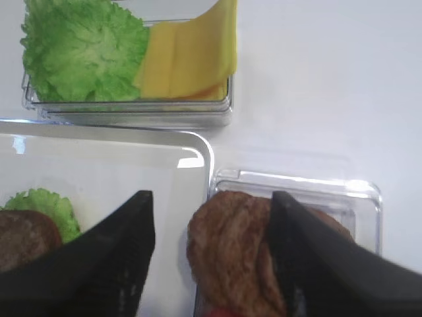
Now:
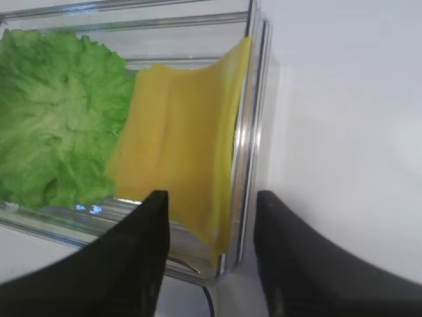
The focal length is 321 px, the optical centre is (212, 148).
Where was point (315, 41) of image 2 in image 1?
[254, 15]
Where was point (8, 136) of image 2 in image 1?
[63, 58]
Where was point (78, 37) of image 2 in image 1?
[111, 2]
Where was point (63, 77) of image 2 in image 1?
[99, 27]
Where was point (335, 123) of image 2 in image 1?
[268, 55]
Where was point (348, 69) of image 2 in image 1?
[272, 28]
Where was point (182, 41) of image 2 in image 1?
[174, 15]
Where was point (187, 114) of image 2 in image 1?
[190, 43]
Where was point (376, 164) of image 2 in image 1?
[290, 73]
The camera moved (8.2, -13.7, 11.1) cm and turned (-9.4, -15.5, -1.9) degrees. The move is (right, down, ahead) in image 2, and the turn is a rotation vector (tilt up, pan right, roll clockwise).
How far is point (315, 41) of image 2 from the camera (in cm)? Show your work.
Match in image 1: (254, 15)
Lens distortion: small
With the camera's turn undone = (254, 15) rotated by (9.4, 15.5, 1.9) degrees = (363, -64)
Shift in y = -64 - 41 = -105 px
Pixels from centre = -64 - 148 = -212 px
Depth = (focal length · move down - pixels from centre · move ahead) / shift = (321 · (-13.7) - (-212) · 11.1) / (-105) = (-4397.7 - (-2353.2)) / (-105) = -2044.5 / (-105) = 19.5 cm
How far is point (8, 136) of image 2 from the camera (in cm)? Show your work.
Match in image 1: (63, 58)
Lens distortion: small
With the camera's turn undone = (63, 58) rotated by (9.4, 15.5, 1.9) degrees = (157, 5)
Shift in x = 157 - 8 = 149 px
Pixels from centre = 157 - 212 = -55 px
Depth = (focal length · move right - pixels from centre · move ahead) / shift = (321 · 8.2 - (-55) · 11.1) / 149 = (2632.2 - (-610.5)) / 149 = 3242.7 / 149 = 21.8 cm
